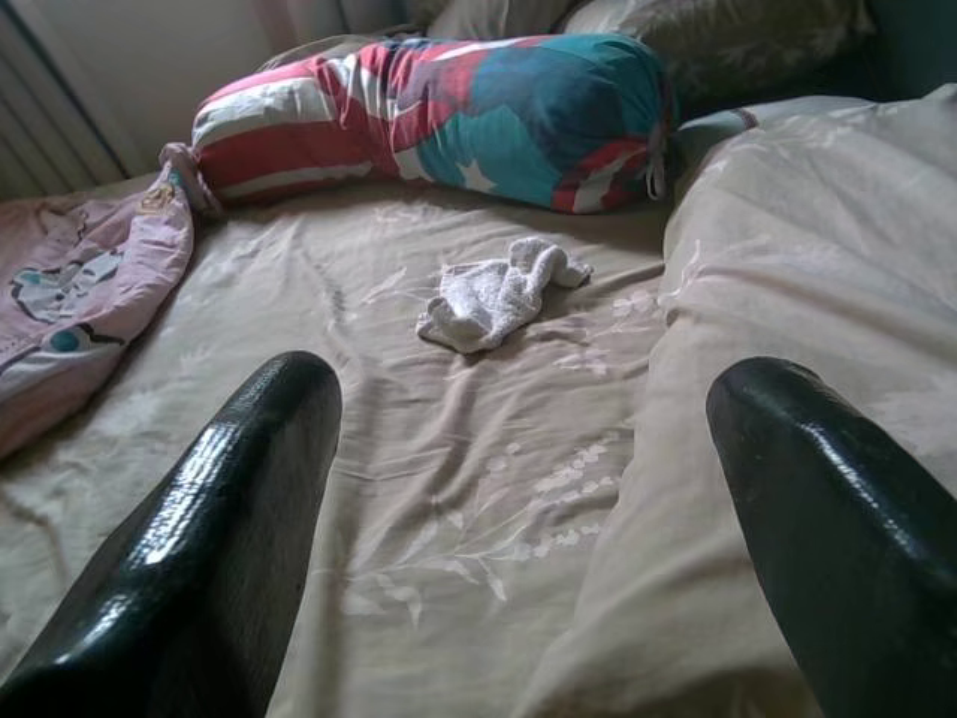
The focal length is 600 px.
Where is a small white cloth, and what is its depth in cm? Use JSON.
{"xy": [489, 298], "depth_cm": 63.7}
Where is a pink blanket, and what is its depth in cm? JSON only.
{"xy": [91, 268], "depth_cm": 94.5}
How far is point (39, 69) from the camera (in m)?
1.240
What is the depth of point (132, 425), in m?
0.635
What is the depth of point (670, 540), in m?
0.277
